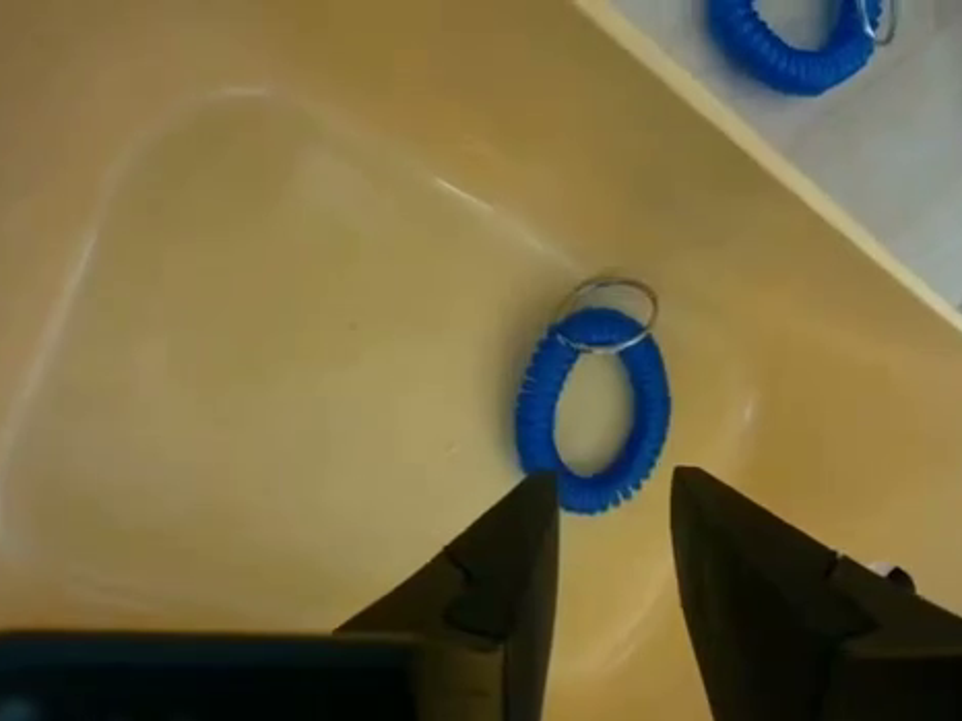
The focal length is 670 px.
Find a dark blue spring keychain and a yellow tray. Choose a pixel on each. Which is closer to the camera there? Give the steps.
Dark blue spring keychain: at (593, 329), depth ≈ 17.1 cm
Yellow tray: at (281, 199), depth ≈ 13.6 cm
Depths: 13.6 < 17.1
Closer to the camera: yellow tray
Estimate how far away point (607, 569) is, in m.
0.20
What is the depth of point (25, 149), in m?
0.12
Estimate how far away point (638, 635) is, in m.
0.21
